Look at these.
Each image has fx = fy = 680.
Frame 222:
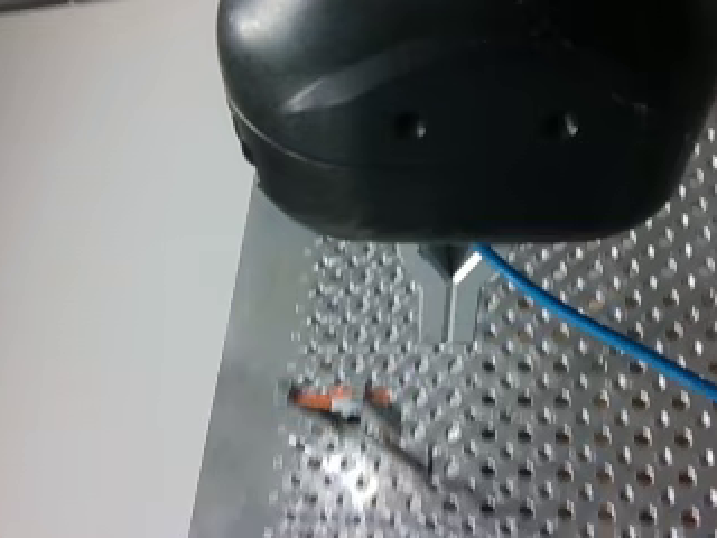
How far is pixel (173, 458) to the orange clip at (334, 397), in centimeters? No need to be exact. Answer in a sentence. The segment joining pixel (173, 458) and the orange clip at (334, 397) has a length of 11 centimetres.
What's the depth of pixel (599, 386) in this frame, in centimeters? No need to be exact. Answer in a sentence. The scene depth at pixel (599, 386) is 37 centimetres.
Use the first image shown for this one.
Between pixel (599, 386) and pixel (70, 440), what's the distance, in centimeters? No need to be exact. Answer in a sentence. The distance of pixel (599, 386) from pixel (70, 440) is about 34 centimetres.
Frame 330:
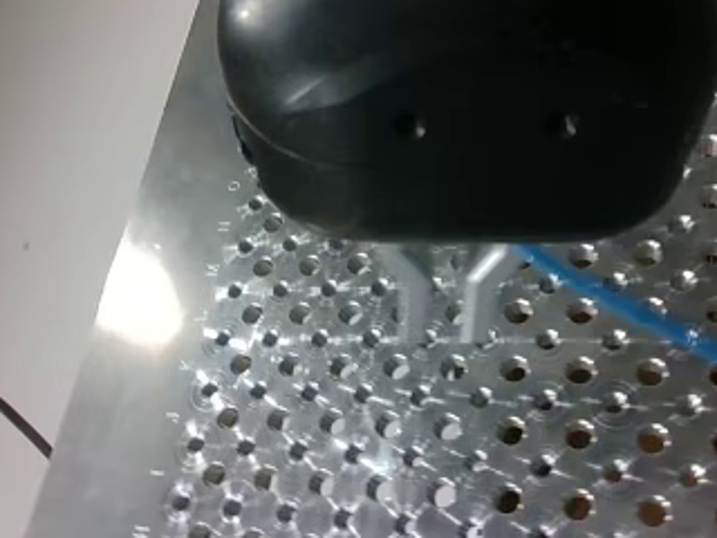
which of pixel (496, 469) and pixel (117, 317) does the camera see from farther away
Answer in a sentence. Comparing pixel (117, 317) and pixel (496, 469), the more distant object is pixel (117, 317).
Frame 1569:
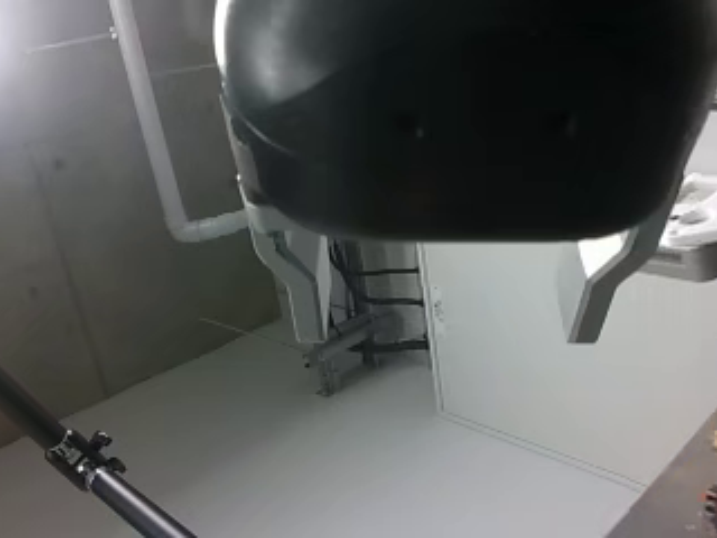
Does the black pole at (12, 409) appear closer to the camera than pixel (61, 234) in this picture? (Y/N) Y
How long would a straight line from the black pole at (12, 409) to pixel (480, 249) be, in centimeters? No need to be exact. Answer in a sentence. The vector from the black pole at (12, 409) to pixel (480, 249) has a length of 117 centimetres.
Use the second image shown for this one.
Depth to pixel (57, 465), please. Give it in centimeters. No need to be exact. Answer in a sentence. Relative to the camera, pixel (57, 465) sits at a depth of 27 centimetres.
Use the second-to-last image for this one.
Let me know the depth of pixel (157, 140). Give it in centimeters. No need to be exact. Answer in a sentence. Relative to the camera, pixel (157, 140) sits at a depth of 33 centimetres.
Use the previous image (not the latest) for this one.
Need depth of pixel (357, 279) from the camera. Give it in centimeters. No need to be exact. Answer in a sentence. The distance between the lens and pixel (357, 279) is 26 centimetres.
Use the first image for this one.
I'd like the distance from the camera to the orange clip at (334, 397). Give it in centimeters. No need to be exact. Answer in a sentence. Looking through the camera, the orange clip at (334, 397) is about 41 centimetres away.
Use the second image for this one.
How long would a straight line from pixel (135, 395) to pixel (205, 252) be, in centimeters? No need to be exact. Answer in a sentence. The Euclidean distance from pixel (135, 395) to pixel (205, 252) measures 6 centimetres.
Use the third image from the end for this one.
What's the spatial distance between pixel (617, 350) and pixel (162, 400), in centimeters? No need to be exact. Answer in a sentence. The segment joining pixel (617, 350) and pixel (162, 400) has a length of 29 centimetres.
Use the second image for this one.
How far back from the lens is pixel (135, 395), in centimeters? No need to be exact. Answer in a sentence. Pixel (135, 395) has a depth from the camera of 27 centimetres.
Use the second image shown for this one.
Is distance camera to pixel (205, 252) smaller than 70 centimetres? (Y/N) Y
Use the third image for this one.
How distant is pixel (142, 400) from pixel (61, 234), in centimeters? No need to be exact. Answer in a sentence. Measured in 3D, the distance from pixel (61, 234) to pixel (142, 400) is 61 centimetres.
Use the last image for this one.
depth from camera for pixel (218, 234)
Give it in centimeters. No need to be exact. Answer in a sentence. From where the picture was taken, pixel (218, 234) is about 175 centimetres away.
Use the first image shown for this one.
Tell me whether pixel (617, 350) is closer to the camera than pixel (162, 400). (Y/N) Y
